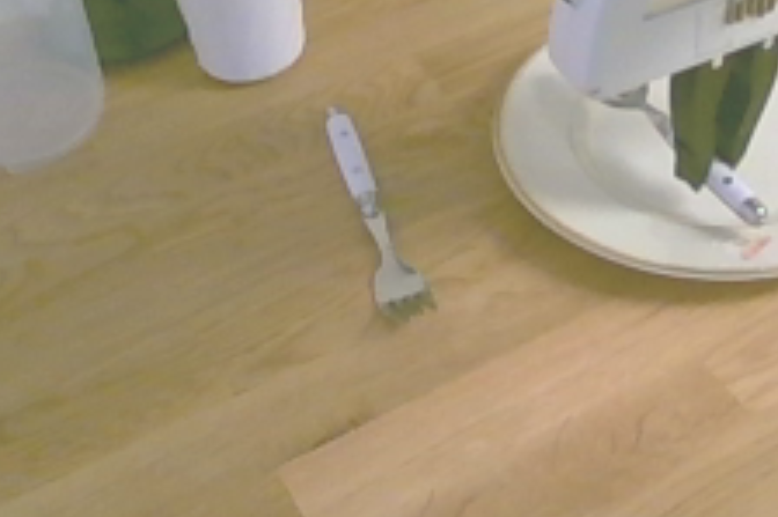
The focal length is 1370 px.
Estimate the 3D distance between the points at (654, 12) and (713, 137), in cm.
11.7
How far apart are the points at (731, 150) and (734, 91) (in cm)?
3.7
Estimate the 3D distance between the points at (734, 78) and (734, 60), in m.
0.025
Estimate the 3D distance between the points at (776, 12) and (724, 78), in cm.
4.5
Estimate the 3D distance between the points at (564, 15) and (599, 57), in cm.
2.5
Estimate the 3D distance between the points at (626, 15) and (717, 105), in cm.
10.9
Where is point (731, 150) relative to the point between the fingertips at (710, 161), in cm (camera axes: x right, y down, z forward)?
1.0, -0.6, -1.4
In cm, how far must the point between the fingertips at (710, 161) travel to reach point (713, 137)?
3.5
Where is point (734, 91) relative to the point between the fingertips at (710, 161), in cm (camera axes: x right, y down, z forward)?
1.0, -3.8, -3.4
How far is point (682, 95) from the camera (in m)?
0.705
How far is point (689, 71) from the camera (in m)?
0.684
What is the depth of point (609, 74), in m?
0.625
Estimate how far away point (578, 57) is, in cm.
61.6
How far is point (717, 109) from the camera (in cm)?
69.8
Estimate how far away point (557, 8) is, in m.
0.622
